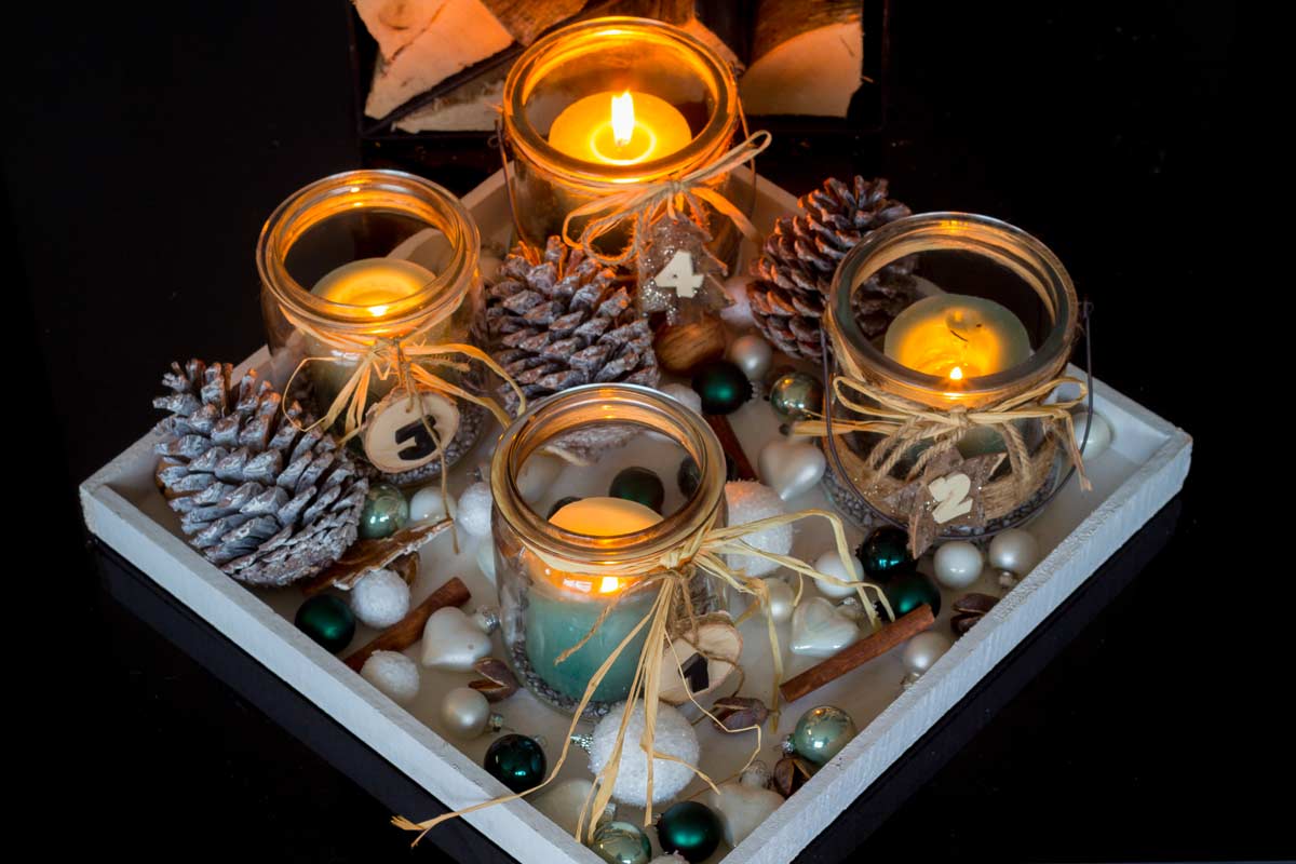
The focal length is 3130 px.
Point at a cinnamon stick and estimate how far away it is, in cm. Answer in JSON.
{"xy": [858, 653], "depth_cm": 114.2}
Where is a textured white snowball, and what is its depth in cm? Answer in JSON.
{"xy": [637, 759], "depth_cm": 109.6}
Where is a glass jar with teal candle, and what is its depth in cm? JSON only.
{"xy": [595, 538], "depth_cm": 106.7}
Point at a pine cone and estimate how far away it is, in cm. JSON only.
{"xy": [254, 476], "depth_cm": 113.4}
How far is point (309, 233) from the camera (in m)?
1.20
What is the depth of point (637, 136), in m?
1.25
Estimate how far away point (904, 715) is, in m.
1.11
